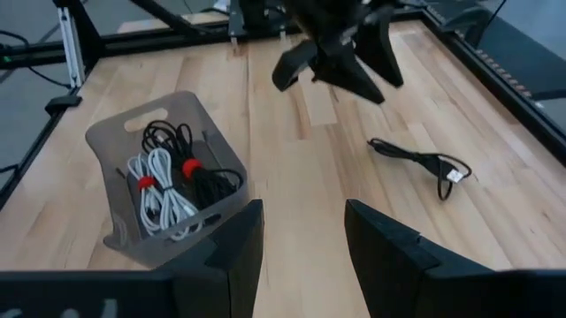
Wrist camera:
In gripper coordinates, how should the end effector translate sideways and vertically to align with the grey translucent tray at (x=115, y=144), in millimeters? left by 224 / down by 51
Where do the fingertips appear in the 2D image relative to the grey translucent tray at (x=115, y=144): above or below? below
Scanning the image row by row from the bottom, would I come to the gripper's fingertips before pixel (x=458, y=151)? yes
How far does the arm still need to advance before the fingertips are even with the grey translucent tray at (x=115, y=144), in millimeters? 254
